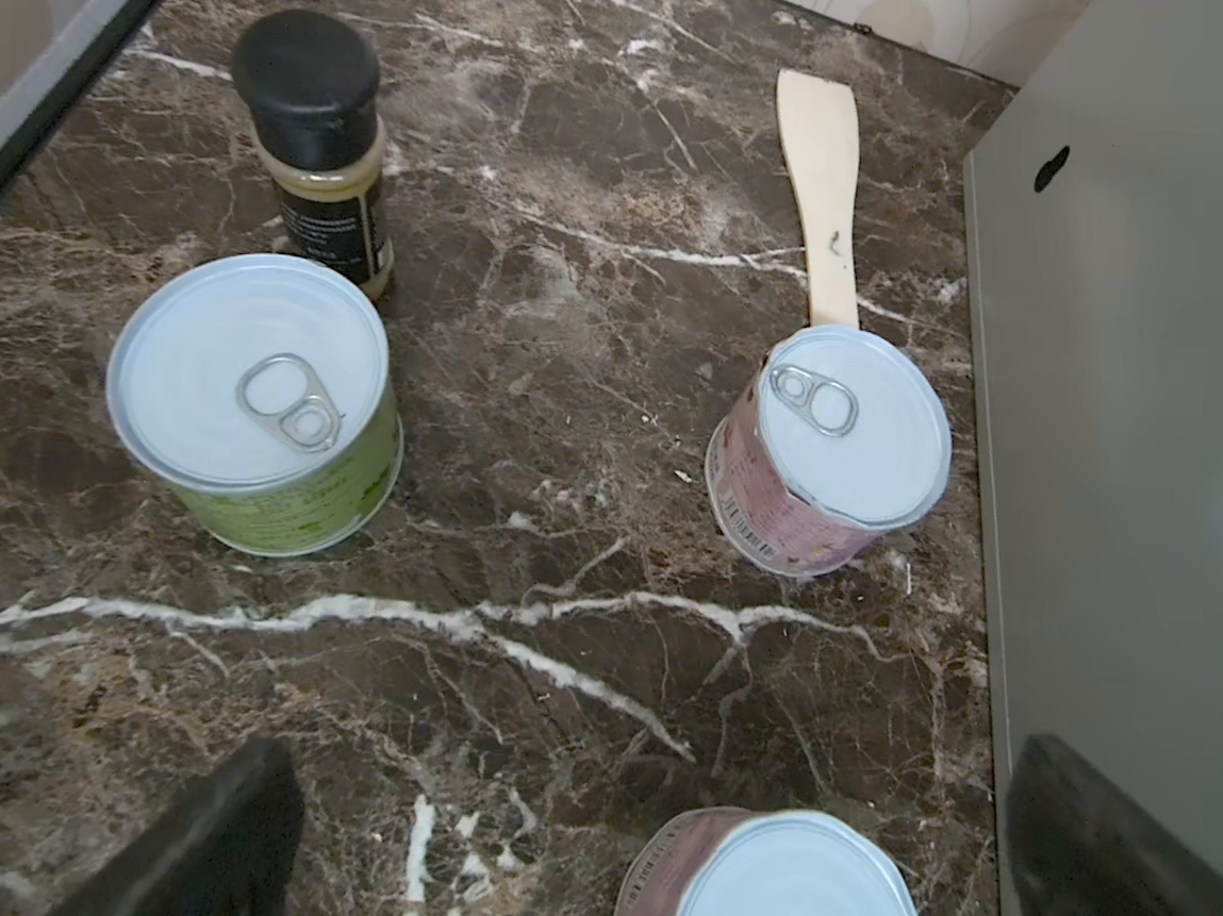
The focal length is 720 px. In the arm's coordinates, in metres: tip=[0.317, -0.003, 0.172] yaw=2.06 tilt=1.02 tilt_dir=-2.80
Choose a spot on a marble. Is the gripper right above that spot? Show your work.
Marble: pixel (533, 668)
Spot straight below the gripper: (519, 816)
Error right in the picture ≈ 0.001 m
Error up in the picture ≈ 0.042 m
Picture right, in the arm's axes = (cos(yaw), sin(yaw)) = (cos(2.06), sin(2.06)) = (-0.470, 0.883)
Picture up, in the arm's axes = (-sin(yaw), cos(yaw)) = (-0.883, -0.470)
Move = error right × picture right + error up × picture up = 0.001 × (-0.470, 0.883) + 0.042 × (-0.883, -0.470) = (-0.038, -0.019) m
New position = tip + move = (0.317, -0.003) + (-0.038, -0.019) = (0.279, -0.022) m
Length of the move = √((-0.038)² + (-0.019)²) = 0.042 m
Lined up (within 0.02 m)? 0.042 ≥ 0.02, so no
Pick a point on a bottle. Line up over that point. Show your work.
Bottle: pixel (307, 69)
Spot straight below the gripper: (519, 816)
Error right in the picture ≈ -0.089 m
Error up in the picture ≈ 0.176 m
Picture right, in the arm's axes = (cos(yaw), sin(yaw)) = (cos(2.06), sin(2.06)) = (-0.470, 0.883)
Picture up, in the arm's axes = (-sin(yaw), cos(yaw)) = (-0.883, -0.470)
Move = error right × picture right + error up × picture up = -0.089 × (-0.470, 0.883) + 0.176 × (-0.883, -0.470) = (-0.114, -0.161) m
New position = tip + move = (0.317, -0.003) + (-0.114, -0.161) = (0.203, -0.164) m
Length of the move = √((-0.114)² + (-0.161)²) = 0.197 m
Already lined up (within 0.02 m)? 0.197 ≥ 0.02, so no
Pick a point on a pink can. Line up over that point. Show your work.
Pink can: pixel (831, 446)
Spot straight below the gripper: (519, 816)
Error right in the picture ≈ 0.093 m
Error up in the picture ≈ 0.103 m
Picture right, in the arm's axes = (cos(yaw), sin(yaw)) = (cos(2.06), sin(2.06)) = (-0.470, 0.883)
Picture up, in the arm's axes = (-sin(yaw), cos(yaw)) = (-0.883, -0.470)
Move = error right × picture right + error up × picture up = 0.093 × (-0.470, 0.883) + 0.103 × (-0.883, -0.470) = (-0.135, 0.034) m
New position = tip + move = (0.317, -0.003) + (-0.135, 0.034) = (0.182, 0.031) m
Length of the move = √((-0.135)² + 0.034²) = 0.139 m
Already lined up (within 0.02 m)? 0.139 ≥ 0.02, so no
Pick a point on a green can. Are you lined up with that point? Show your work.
Green can: pixel (249, 397)
Spot straight below the gripper: (519, 816)
Error right in the picture ≈ -0.094 m
Error up in the picture ≈ 0.099 m
Picture right, in the arm's axes = (cos(yaw), sin(yaw)) = (cos(2.06), sin(2.06)) = (-0.470, 0.883)
Picture up, in the arm's axes = (-sin(yaw), cos(yaw)) = (-0.883, -0.470)
Move = error right × picture right + error up × picture up = -0.094 × (-0.470, 0.883) + 0.099 × (-0.883, -0.470) = (-0.043, -0.130) m
New position = tip + move = (0.317, -0.003) + (-0.043, -0.130) = (0.274, -0.133) m
Length of the move = √((-0.043)² + (-0.130)²) = 0.137 m
Lined up (within 0.02 m)? 0.137 ≥ 0.02, so no
